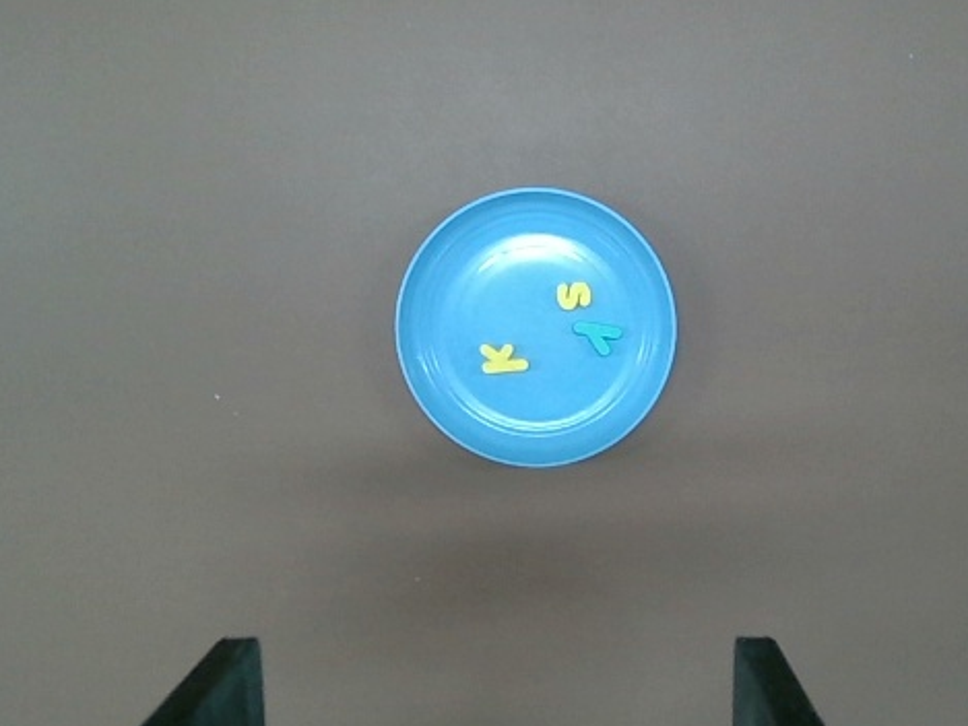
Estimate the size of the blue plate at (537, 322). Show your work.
True size ~ 19.8 cm
Opposite edges: (536, 188), (536, 467)
Apparent size = 467 - 188 = 279 px
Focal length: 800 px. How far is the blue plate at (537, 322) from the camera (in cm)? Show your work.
Distance from the camera = focal length * true size / apparent size = 800 * 19.8 / 279 = 56.8 cm
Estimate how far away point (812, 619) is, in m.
0.616
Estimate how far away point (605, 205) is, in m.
0.581
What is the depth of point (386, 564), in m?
0.608
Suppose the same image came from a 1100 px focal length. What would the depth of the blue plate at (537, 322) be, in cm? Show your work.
Distance from the camera = focal length * true size / apparent size = 1100 * 19.8 / 279 = 78.1 cm
